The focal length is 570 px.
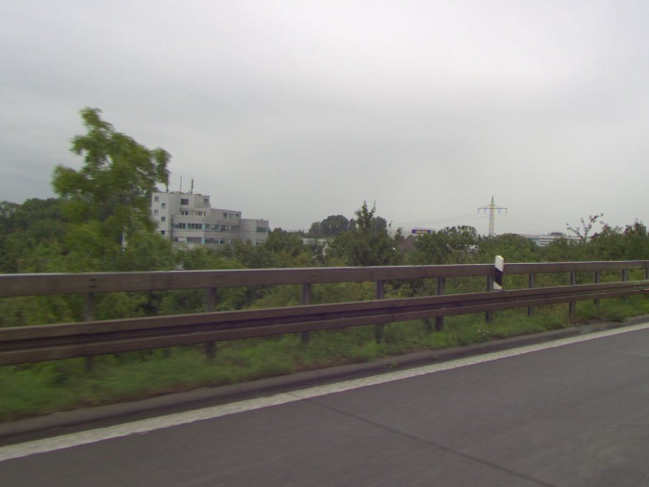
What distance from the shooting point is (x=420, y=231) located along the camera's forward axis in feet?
140

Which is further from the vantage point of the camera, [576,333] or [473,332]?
[576,333]

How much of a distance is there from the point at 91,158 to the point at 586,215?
26.0 metres

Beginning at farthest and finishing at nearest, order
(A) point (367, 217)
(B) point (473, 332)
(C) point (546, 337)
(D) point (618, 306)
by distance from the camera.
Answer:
(A) point (367, 217) > (D) point (618, 306) > (C) point (546, 337) > (B) point (473, 332)

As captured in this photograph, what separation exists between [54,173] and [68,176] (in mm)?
310

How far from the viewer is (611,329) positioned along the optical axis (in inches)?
393

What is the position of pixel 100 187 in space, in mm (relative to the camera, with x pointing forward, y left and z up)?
(9504, 3655, 885)

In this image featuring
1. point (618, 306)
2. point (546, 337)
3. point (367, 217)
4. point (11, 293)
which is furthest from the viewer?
point (367, 217)

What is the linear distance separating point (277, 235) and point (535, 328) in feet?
115

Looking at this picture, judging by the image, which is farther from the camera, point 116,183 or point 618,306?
point 618,306

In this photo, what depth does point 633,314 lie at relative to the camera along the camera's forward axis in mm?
11460

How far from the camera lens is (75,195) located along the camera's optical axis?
9.45 meters

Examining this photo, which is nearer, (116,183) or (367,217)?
(116,183)

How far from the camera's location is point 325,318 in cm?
698

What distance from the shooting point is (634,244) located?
114 feet

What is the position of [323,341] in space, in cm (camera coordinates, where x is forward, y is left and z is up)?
(1175, 2, -193)

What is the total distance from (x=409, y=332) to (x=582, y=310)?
556 cm

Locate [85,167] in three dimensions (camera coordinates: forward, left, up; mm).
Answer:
(9852, 4050, 1235)

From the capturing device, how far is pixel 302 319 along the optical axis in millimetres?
6817

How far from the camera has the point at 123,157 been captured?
928 cm

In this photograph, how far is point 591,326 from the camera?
10.3 metres

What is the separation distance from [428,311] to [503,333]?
1.47 metres

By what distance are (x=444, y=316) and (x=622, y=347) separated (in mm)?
2704
